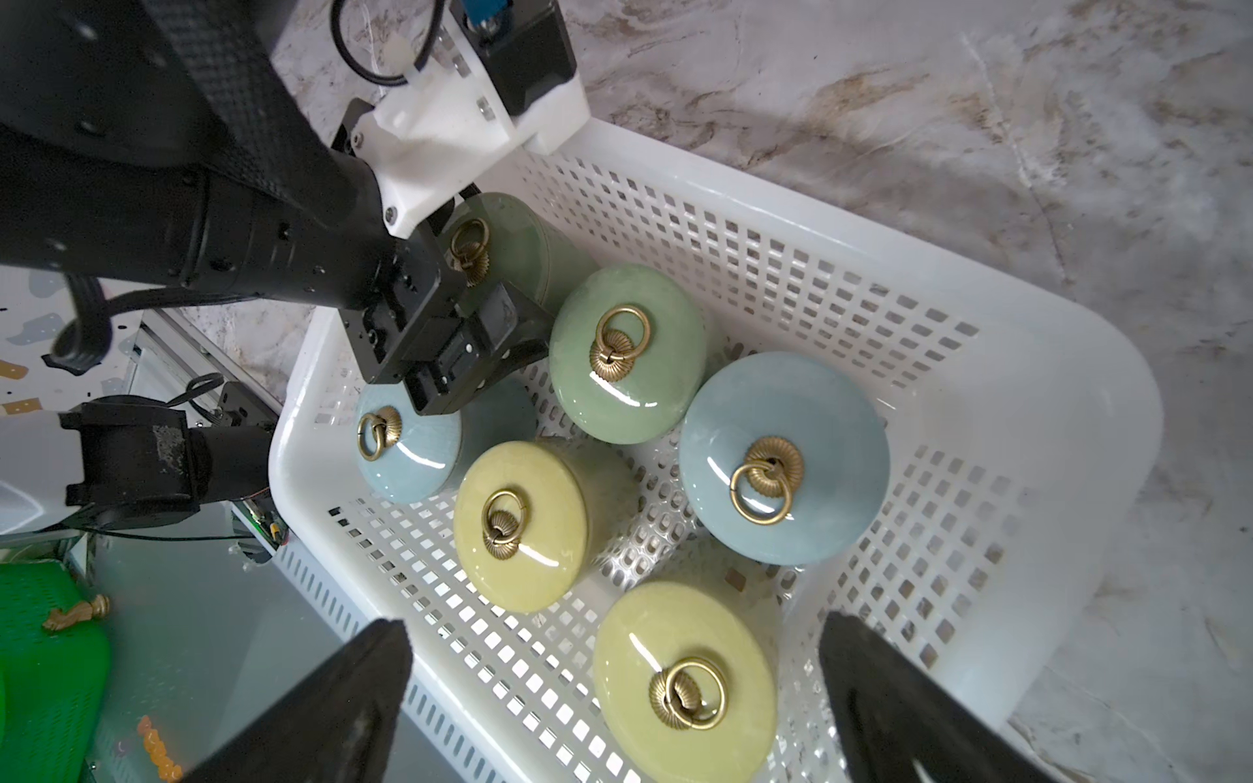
The span of the green neighbour at (626, 352) from edge to edge is 7 centimeters.
Relative to the camera, the lid at (523, 243) sits at a depth of 22 centimeters.
In this image, the depth of the green neighbour at (626, 352) is roughly 19 centimeters.
